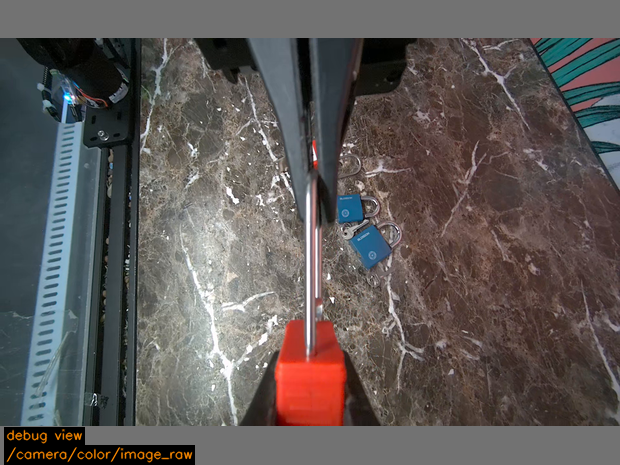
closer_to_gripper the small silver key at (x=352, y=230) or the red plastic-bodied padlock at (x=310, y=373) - The red plastic-bodied padlock
